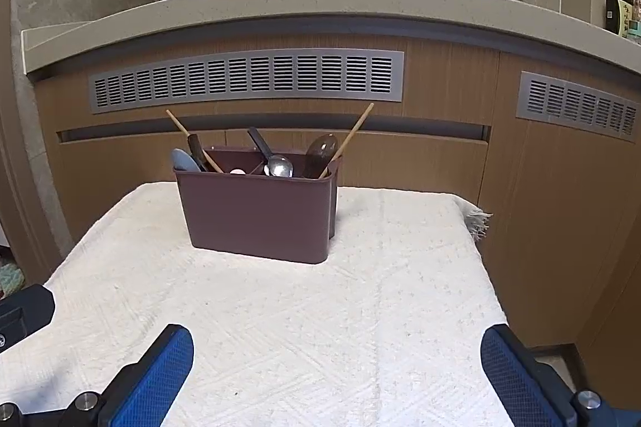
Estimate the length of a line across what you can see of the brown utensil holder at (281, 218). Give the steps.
Actual size ~ 12.6 cm
Edge pixels: (248, 255), (259, 153)
Apparent size = sqrt((259 - 248)**2 + (255 - 153)**2) = 103 px
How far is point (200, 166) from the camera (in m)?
0.40
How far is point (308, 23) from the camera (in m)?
0.45
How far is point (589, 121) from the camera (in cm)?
46.6
